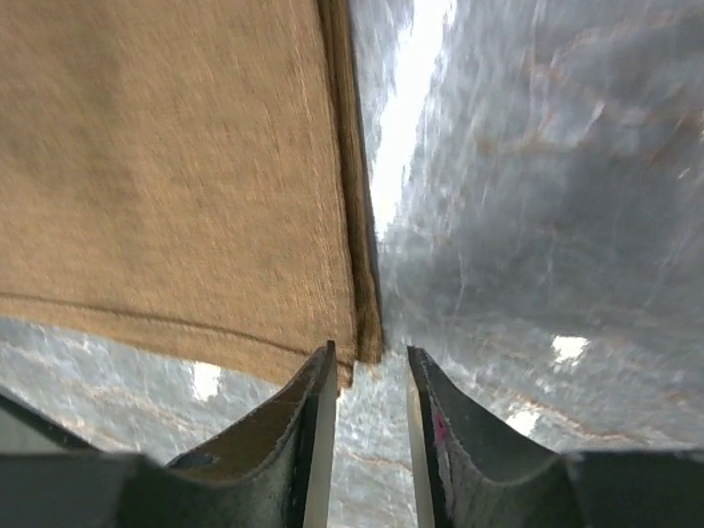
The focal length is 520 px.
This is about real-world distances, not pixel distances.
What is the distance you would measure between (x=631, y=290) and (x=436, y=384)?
0.058 m

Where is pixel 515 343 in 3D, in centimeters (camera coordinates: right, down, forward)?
(4.7, 2.3, 14.7)

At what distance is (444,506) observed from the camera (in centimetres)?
7.0

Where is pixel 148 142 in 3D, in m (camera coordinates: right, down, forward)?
(-0.065, -0.039, 0.172)

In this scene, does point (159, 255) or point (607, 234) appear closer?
point (607, 234)

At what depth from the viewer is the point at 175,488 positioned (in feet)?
0.131

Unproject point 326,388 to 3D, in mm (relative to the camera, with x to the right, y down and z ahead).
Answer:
(-6, 28, 116)

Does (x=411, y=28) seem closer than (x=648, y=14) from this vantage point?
No

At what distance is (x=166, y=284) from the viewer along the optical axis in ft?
0.652

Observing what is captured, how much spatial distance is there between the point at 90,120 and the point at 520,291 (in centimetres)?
15.0

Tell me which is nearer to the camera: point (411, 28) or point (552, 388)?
point (411, 28)

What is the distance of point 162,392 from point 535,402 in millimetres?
167

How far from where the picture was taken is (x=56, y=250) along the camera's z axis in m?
0.221

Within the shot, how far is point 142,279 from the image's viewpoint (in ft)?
0.668

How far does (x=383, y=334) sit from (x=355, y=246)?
0.102 ft

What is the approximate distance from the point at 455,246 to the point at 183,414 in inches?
6.33

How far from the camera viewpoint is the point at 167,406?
0.794 ft

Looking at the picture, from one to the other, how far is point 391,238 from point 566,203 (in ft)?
0.161

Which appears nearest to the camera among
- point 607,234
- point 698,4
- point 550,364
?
point 698,4

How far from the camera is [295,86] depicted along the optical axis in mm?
141

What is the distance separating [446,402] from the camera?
0.099 meters

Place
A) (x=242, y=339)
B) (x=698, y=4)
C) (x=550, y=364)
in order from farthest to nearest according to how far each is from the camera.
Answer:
(x=242, y=339), (x=550, y=364), (x=698, y=4)

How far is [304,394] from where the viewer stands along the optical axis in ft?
0.345
